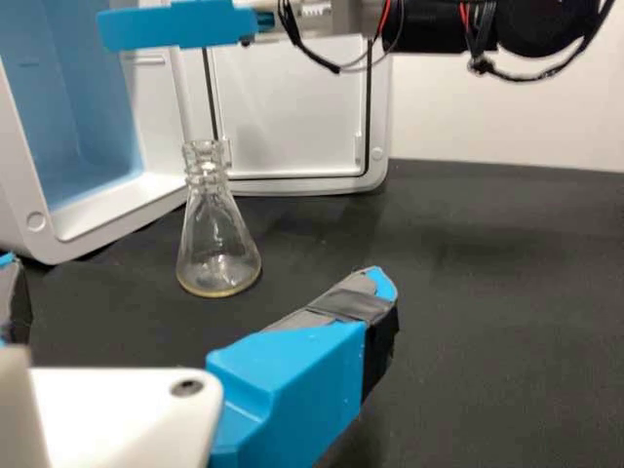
Give me the depth of the flask at (216, 239). I need it in centimeters.
38.5 cm

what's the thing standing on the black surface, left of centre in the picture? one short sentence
It's an empty-looking clear glass conical flask with a ridged neck.

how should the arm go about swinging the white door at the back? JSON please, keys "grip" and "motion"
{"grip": "push or hold lightly near the free edge, away from the hinge", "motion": "swing slowly along the hinge arc, and check nothing is in the way first"}

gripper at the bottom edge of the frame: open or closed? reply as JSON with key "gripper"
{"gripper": "open"}

